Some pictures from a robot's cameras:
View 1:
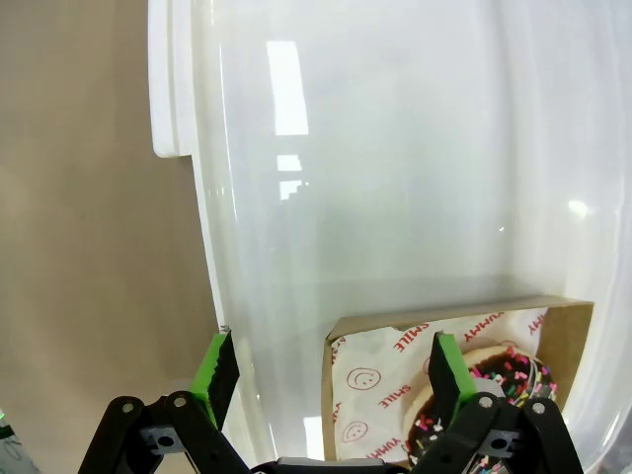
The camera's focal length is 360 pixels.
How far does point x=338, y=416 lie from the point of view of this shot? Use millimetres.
Roughly 185 mm
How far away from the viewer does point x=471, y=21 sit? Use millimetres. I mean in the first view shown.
Roughly 138 mm
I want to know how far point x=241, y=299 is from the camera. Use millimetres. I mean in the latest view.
Roughly 168 mm
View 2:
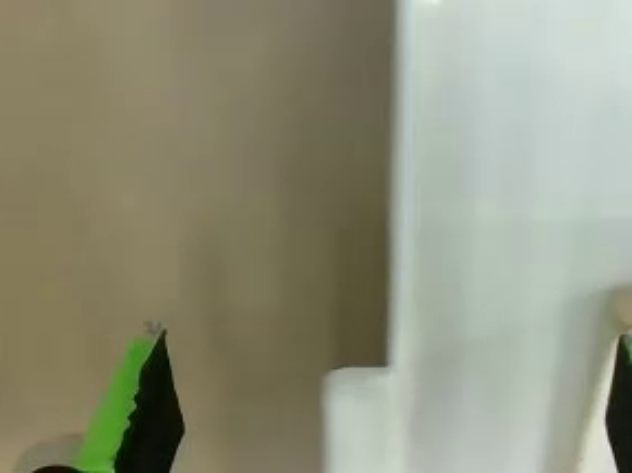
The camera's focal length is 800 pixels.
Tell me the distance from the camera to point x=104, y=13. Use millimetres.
Roughly 185 mm
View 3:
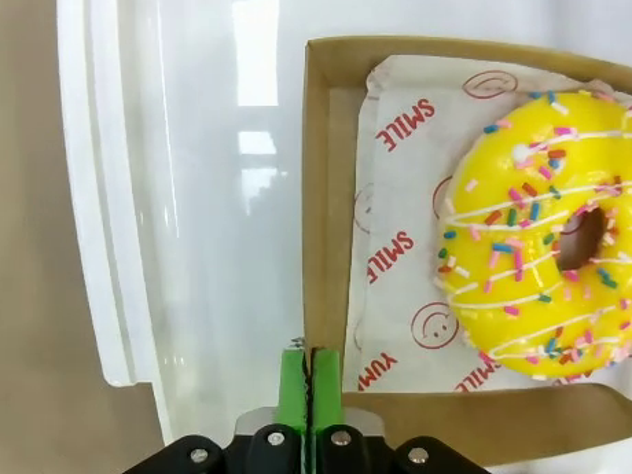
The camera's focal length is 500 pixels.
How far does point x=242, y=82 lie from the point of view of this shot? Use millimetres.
Roughly 151 mm
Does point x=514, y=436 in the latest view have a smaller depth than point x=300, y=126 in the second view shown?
Yes
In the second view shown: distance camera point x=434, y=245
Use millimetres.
Roughly 191 mm
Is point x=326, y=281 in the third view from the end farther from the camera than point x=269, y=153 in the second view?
No
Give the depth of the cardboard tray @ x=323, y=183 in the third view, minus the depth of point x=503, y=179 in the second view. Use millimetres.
-29 mm
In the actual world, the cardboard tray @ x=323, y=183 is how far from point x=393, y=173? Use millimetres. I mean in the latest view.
Roughly 23 mm
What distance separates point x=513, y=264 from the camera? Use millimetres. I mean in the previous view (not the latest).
Roughly 195 mm
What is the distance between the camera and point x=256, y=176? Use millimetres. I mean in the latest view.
Roughly 158 mm
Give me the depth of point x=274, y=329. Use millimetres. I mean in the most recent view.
Roughly 171 mm
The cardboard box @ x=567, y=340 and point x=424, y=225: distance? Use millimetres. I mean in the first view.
Roughly 108 mm
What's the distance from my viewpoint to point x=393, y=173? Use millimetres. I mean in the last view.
Roughly 161 mm
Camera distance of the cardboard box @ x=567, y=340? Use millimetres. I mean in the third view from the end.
Roughly 160 mm
